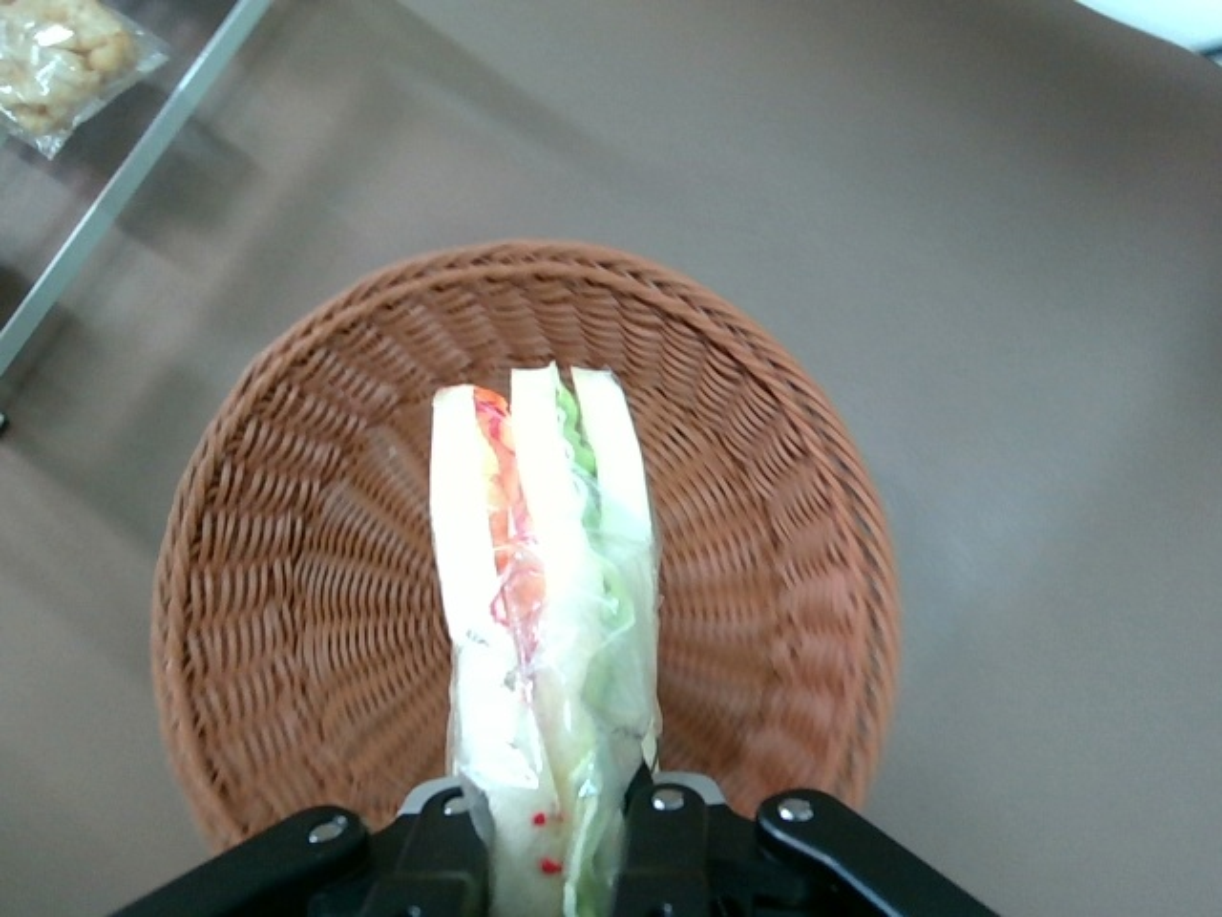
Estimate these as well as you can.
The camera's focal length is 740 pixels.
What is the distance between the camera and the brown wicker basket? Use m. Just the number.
0.336
